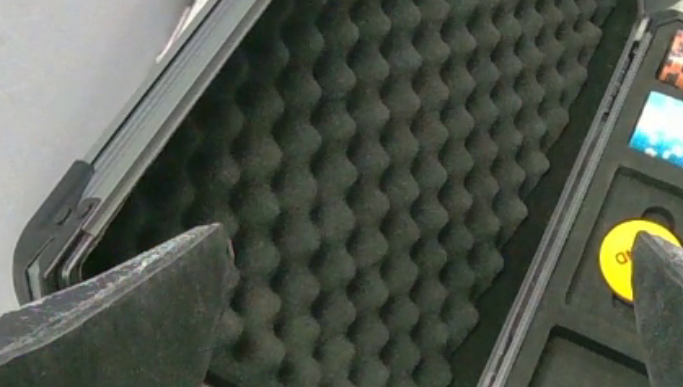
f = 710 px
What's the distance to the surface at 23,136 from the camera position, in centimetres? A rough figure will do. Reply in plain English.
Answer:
The surface at 23,136 appears at a camera distance of 46 cm.
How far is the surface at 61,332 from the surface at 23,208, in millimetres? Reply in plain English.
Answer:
The distance from the surface at 61,332 to the surface at 23,208 is 410 mm.
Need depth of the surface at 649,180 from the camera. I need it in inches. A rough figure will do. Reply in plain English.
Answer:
The depth of the surface at 649,180 is 15 in.
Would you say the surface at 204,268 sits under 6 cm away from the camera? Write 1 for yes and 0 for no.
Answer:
0
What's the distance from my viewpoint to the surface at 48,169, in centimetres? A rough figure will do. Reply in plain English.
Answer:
Looking through the camera, the surface at 48,169 is about 48 cm away.
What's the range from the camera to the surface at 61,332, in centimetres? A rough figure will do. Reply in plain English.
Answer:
The surface at 61,332 appears at a camera distance of 10 cm.
